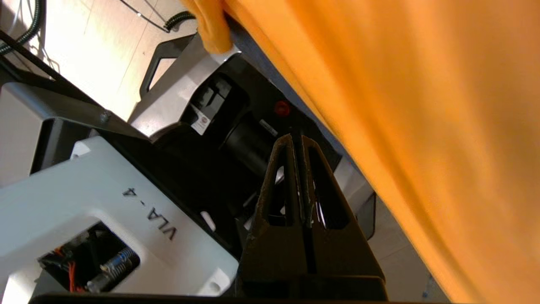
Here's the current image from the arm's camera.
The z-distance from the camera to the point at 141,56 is 96 cm.
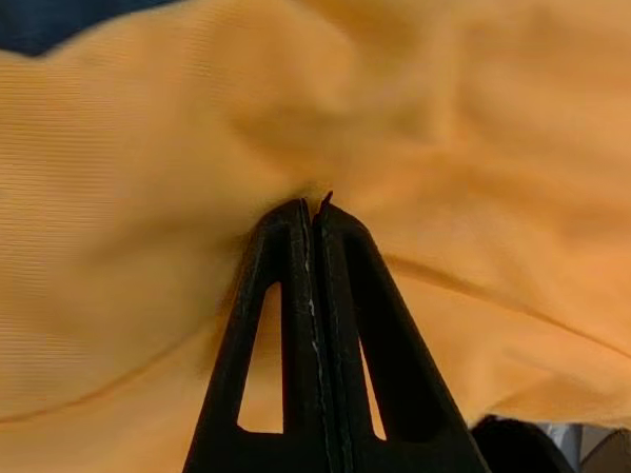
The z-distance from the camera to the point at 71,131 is 11 cm.
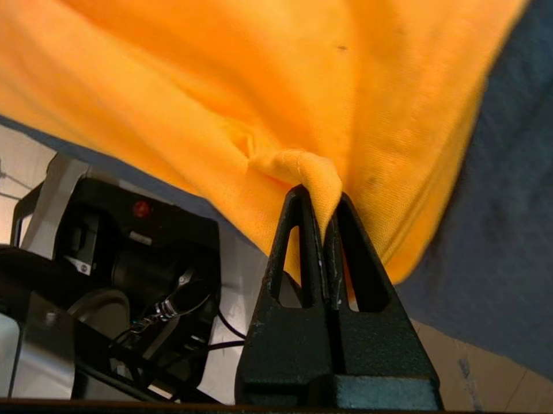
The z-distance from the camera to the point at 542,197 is 15 cm.
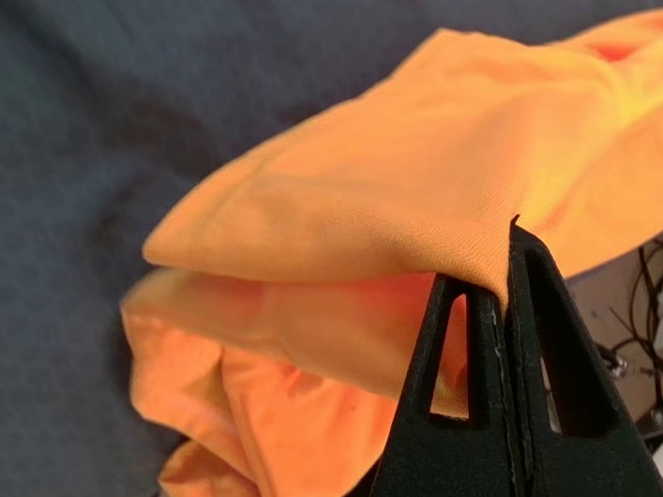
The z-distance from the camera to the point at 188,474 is 24 cm.
